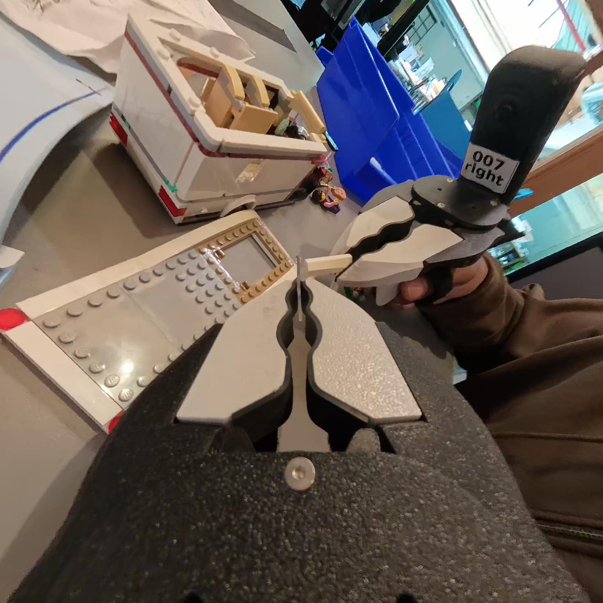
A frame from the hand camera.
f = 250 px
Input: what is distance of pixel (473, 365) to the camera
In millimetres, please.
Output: 370 millimetres
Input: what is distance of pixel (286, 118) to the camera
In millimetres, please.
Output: 208 millimetres
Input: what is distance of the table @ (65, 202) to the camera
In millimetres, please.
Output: 126 millimetres
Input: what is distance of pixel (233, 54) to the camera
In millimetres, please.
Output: 284 millimetres
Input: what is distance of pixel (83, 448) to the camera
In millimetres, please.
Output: 97 millimetres
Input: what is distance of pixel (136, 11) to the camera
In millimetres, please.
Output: 190 millimetres
